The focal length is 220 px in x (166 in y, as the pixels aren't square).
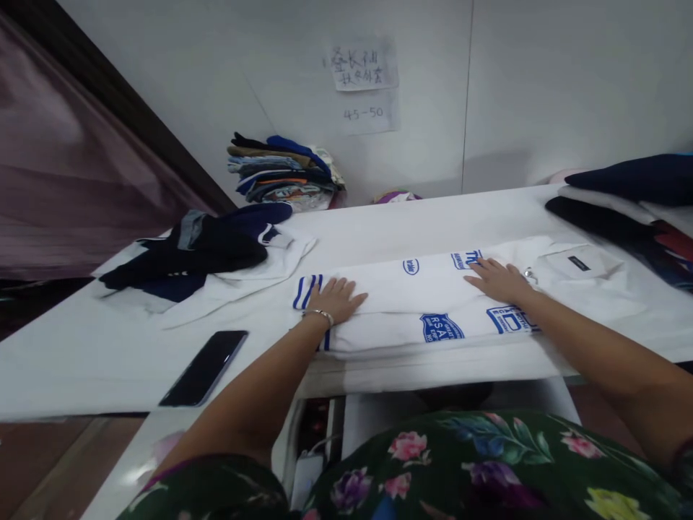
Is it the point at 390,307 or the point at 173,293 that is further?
the point at 173,293

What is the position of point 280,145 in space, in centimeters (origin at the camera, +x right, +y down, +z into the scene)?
(-31.7, -76.8, 126.1)

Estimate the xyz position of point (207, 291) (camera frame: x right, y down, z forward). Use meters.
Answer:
(-0.336, 0.108, 0.673)

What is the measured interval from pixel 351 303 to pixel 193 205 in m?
1.835

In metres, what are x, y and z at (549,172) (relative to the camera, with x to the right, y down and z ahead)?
(1.293, -0.753, 1.174)

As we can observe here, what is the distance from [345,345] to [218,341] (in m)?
0.297

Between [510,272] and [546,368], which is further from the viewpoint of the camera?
[510,272]

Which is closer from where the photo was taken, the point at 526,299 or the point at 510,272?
the point at 526,299

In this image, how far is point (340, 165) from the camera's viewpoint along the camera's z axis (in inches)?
56.07

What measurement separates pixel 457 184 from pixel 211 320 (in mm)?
1590

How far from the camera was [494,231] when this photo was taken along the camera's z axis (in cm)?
54.8

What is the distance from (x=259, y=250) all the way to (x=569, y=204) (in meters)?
0.931

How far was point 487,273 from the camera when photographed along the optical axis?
435 millimetres

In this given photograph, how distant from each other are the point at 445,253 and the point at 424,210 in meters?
0.291

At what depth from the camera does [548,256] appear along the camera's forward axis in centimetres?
43.2

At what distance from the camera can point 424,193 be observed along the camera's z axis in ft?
4.924

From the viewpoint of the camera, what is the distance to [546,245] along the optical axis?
437mm

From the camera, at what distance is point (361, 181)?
1508 mm

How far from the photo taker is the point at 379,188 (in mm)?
1522

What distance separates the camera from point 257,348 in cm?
50.0

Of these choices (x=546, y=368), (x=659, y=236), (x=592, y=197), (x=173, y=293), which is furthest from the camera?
(x=173, y=293)

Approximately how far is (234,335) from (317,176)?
100.2 cm

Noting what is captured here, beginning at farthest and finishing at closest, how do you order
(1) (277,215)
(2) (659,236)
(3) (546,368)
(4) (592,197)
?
1. (1) (277,215)
2. (4) (592,197)
3. (2) (659,236)
4. (3) (546,368)
